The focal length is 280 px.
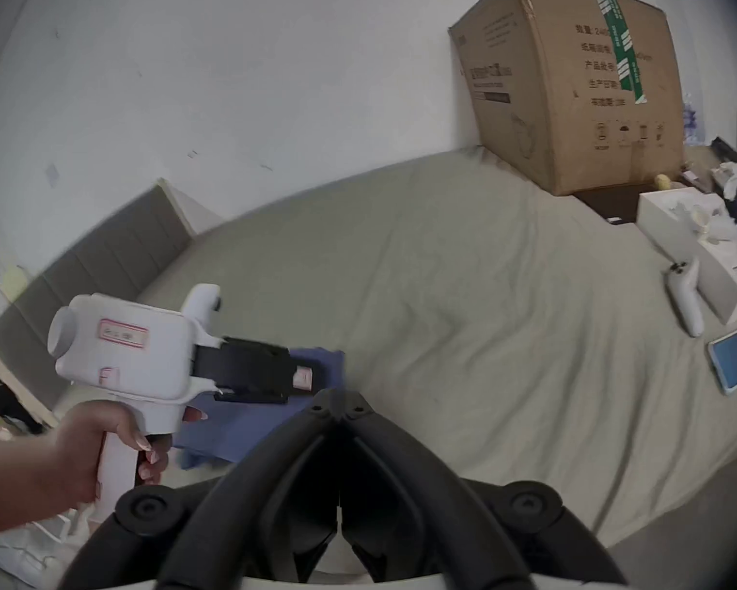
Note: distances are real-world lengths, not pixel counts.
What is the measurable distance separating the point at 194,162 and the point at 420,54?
3.724ft

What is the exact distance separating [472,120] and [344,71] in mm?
548

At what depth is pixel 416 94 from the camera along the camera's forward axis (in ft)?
2.90

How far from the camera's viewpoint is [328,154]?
1.05 meters

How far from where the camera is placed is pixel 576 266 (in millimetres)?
350

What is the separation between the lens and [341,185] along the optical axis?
1017 millimetres

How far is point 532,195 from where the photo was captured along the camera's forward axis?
1.788 feet

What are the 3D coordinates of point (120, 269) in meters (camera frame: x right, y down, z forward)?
(-1.015, -0.090, 0.819)

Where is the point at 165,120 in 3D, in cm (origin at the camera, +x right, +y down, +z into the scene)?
(-95.9, -83.8, 89.8)

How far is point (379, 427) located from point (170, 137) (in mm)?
1528

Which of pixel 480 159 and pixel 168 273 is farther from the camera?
pixel 168 273

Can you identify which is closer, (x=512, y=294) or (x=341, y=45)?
(x=512, y=294)

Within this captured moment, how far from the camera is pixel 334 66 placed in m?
0.82

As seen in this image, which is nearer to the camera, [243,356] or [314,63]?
[243,356]

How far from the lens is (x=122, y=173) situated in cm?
104.4

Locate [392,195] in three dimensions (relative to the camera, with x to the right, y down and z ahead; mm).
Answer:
(75, -288, 765)

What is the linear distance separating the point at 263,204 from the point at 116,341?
1.23 metres

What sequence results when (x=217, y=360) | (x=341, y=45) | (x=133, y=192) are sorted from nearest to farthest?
(x=217, y=360), (x=341, y=45), (x=133, y=192)

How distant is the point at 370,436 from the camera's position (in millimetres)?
76

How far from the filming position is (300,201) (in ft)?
3.36

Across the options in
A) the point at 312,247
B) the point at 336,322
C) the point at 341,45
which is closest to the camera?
the point at 336,322

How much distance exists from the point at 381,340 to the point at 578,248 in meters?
0.36

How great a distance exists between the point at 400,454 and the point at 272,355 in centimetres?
15.6
